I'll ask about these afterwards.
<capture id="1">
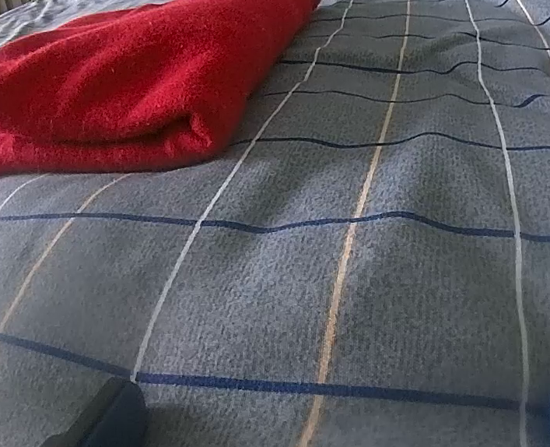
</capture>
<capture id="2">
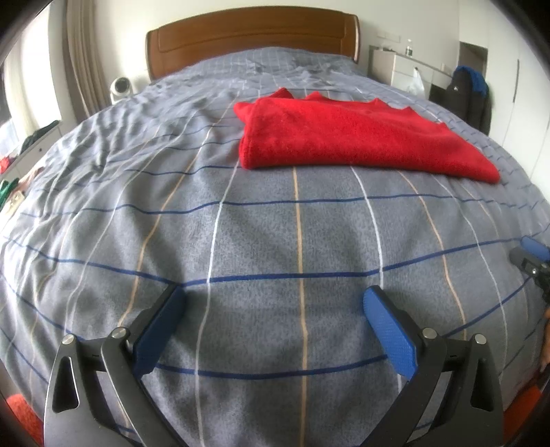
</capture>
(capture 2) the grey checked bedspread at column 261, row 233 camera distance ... 12 centimeters.
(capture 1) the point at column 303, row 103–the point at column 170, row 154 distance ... 7 centimeters.
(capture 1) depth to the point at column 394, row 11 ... 33 centimeters.
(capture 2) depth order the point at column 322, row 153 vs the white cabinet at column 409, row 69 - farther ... The white cabinet at column 409, row 69.
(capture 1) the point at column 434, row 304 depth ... 11 centimeters.
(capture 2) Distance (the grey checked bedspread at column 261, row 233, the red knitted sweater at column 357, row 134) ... 13 centimeters.
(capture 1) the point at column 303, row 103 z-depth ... 21 centimeters.
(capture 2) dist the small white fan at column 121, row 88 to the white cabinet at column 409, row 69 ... 242 centimeters.
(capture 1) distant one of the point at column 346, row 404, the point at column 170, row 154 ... The point at column 170, row 154.
